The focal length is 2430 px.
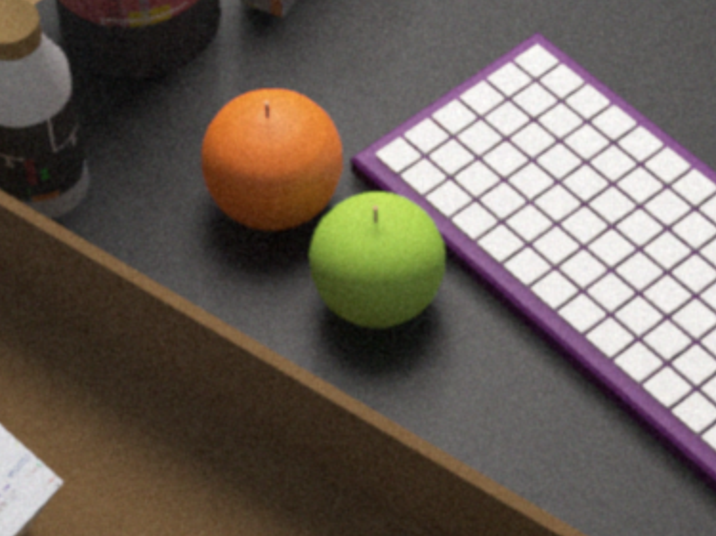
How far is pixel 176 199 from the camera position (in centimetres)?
123.6

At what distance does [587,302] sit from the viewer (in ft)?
3.832

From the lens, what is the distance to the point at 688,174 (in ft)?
3.983

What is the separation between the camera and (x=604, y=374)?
3.759ft

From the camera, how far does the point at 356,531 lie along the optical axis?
111.0cm

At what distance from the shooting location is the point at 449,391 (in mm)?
1159

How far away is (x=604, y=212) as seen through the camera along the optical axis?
120.1 cm

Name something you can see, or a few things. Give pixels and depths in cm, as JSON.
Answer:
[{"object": "keyboard", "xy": [671, 290], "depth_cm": 117.1}]
